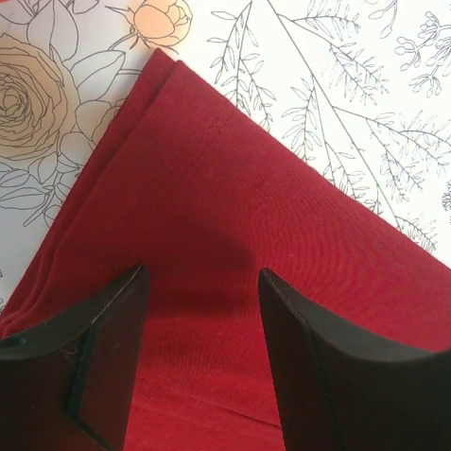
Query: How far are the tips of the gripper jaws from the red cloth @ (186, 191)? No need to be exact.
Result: Around 0.03 m, I'd say.
